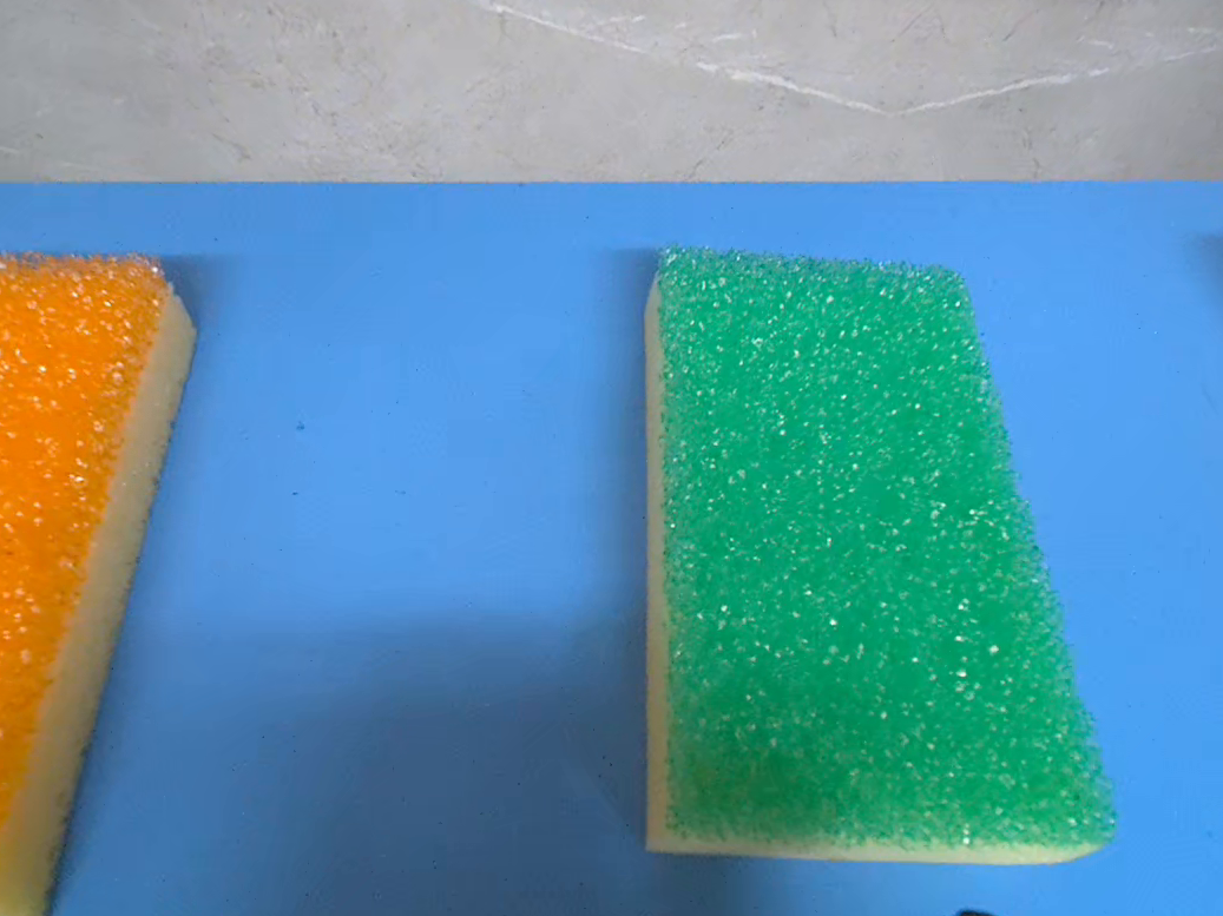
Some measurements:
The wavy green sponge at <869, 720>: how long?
Approximately 113 millimetres.

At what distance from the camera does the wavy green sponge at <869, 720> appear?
Approximately 123 millimetres.

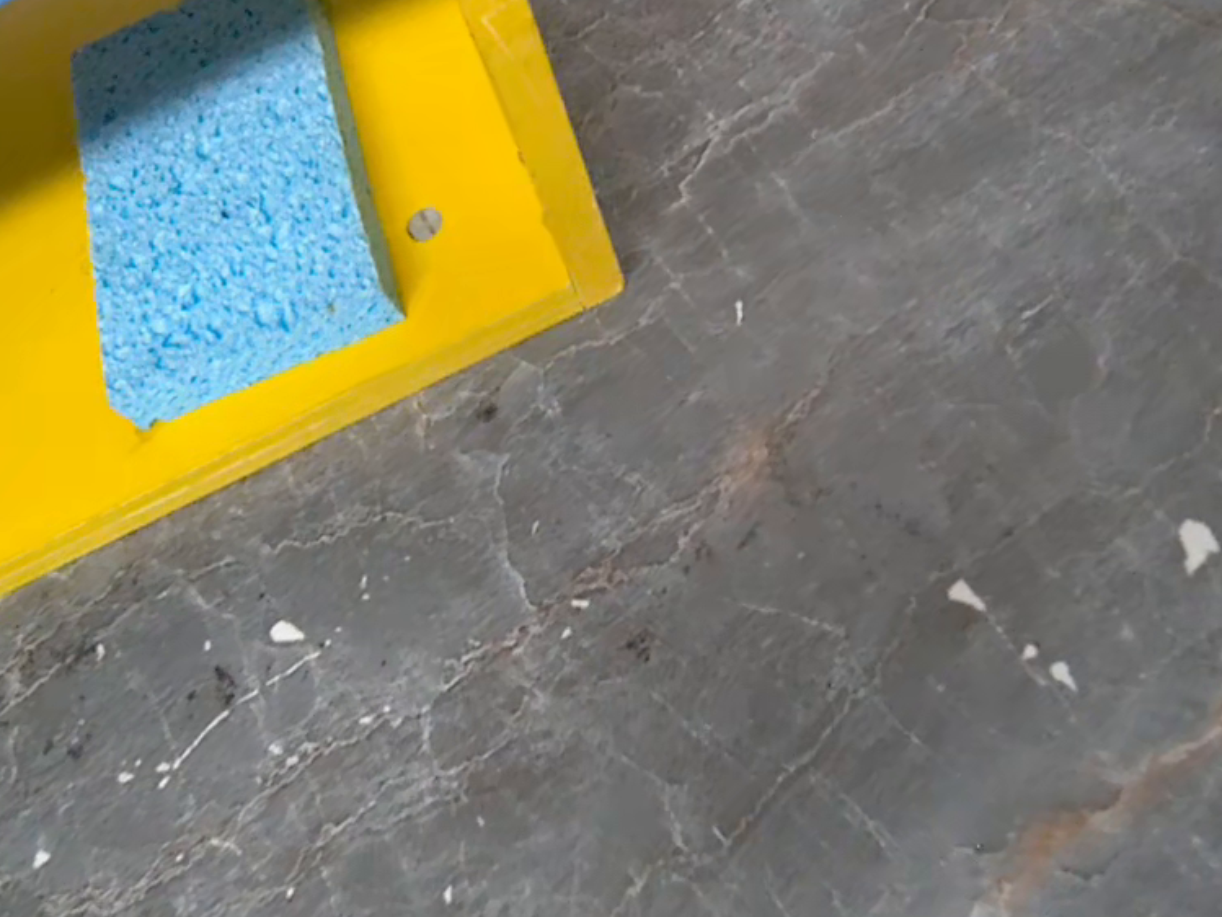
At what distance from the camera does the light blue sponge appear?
Approximately 278 millimetres.

